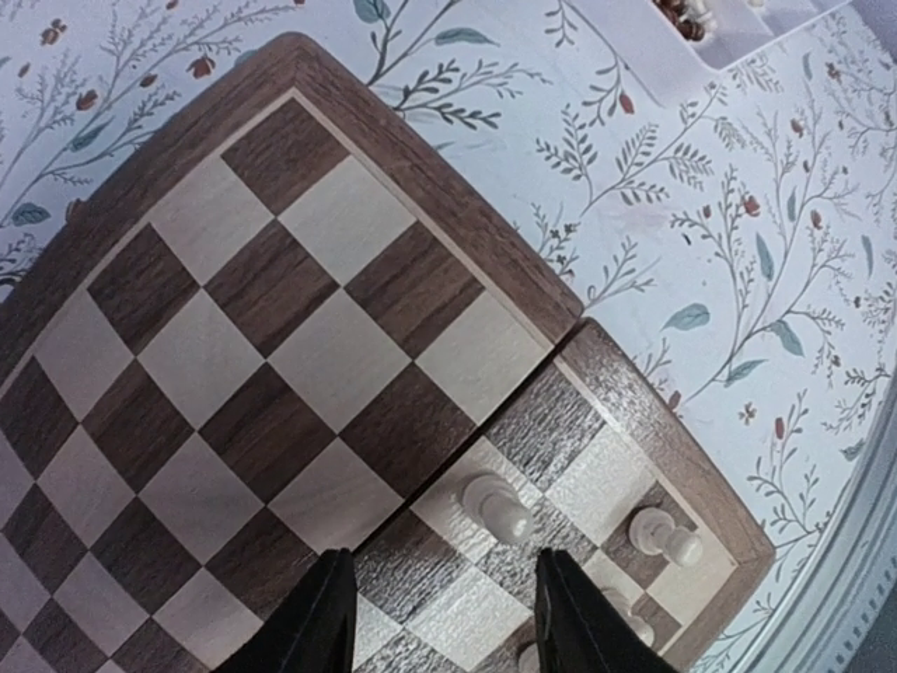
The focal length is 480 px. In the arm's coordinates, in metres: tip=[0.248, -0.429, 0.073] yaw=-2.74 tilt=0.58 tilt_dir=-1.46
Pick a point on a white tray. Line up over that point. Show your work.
White tray: pixel (674, 66)
Spot straight below the gripper: (421, 519)
Error right in the picture ≈ 0.108 m
Error up in the picture ≈ 0.170 m
Picture right, in the arm's axes = (cos(yaw), sin(yaw)) = (cos(-2.74), sin(-2.74)) = (-0.920, -0.391)
Picture up, in the arm's axes = (-sin(yaw), cos(yaw)) = (0.391, -0.920)
Move = error right * picture right + error up * picture up = 0.108 * (-0.920, -0.391) + 0.170 * (0.391, -0.920) = (-0.033, -0.199) m
Goal = tip + move = (0.248, -0.429) + (-0.033, -0.199) = (0.215, -0.628) m
Length of the move = sqrt((-0.033)^2 + (-0.199)^2) = 0.202 m
Already lined up (within 0.02 m)? 0.202 >= 0.02, so no
